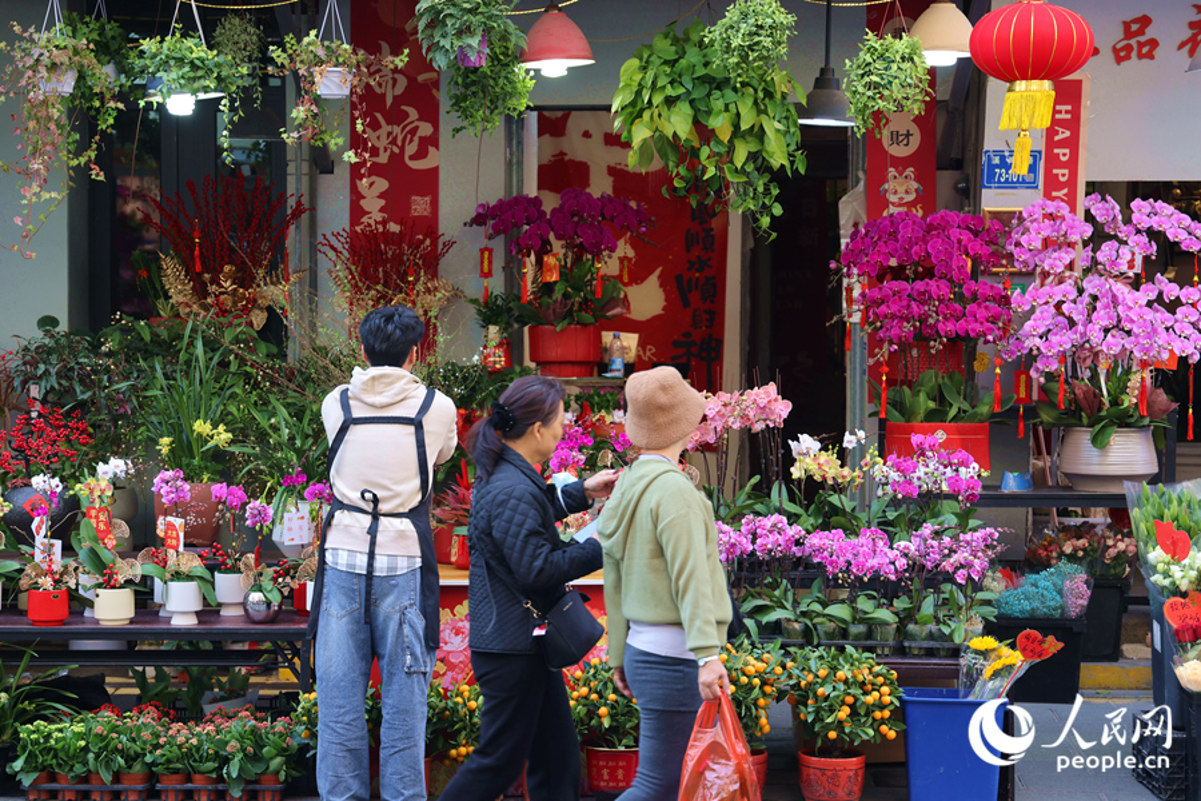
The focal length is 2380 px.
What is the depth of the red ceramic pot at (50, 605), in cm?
907.8
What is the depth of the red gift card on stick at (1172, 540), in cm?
890.6
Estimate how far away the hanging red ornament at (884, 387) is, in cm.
1106.2
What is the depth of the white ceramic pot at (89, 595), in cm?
921.1
